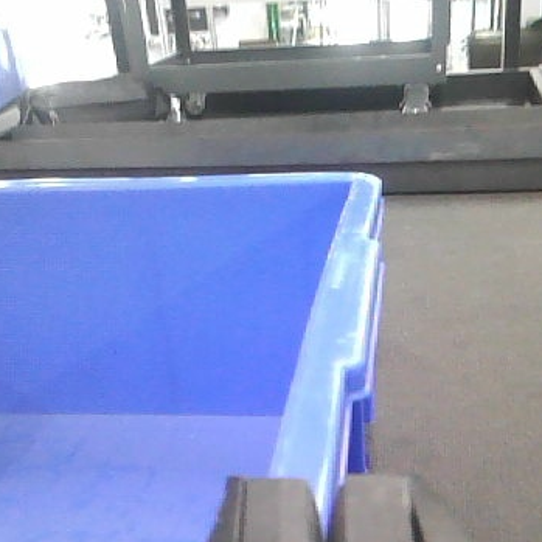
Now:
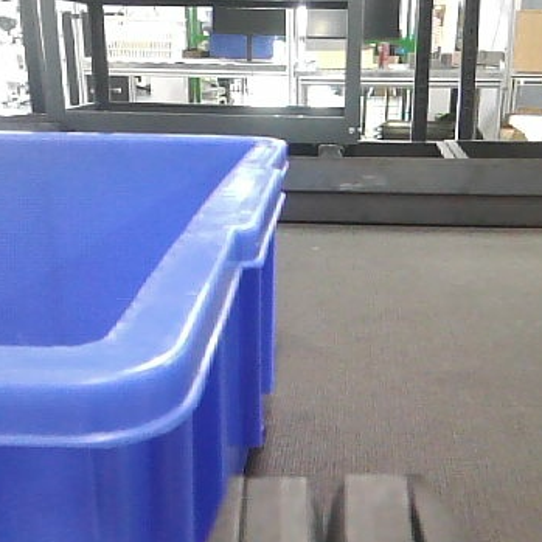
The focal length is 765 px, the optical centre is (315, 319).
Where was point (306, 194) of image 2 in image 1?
[397, 166]
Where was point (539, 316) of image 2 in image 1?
out of view
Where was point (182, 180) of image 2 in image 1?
[279, 221]
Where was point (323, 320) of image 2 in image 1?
[419, 319]
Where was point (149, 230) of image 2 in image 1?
[250, 269]
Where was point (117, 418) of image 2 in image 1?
out of view
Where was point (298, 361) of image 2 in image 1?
[397, 371]
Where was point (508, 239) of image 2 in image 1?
out of view
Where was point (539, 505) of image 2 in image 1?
out of view
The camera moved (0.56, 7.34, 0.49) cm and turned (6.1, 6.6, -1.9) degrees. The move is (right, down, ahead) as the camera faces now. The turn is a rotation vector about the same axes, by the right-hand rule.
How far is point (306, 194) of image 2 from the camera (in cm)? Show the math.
Match in image 1: (397, 166)
Lens distortion: small
With the camera's turn undone = (397, 166) rotated by (-6.1, -6.6, 1.9) degrees = (312, 251)
Shift in y = 251 - 194 = 57 px
Pixels from centre = 251 - 319 = -68 px
Depth = (focal length * move down - pixels from centre * move ahead) / shift = (765 * 7.34 - (-68) * 0.49) / 57 = (5615.1 - (-33.32)) / 57 = 5648.42 / 57 = 99.1 cm
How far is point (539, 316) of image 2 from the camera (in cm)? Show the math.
Match in image 1: out of view, so can't triangulate
Estimated depth ≈ 68.3 cm
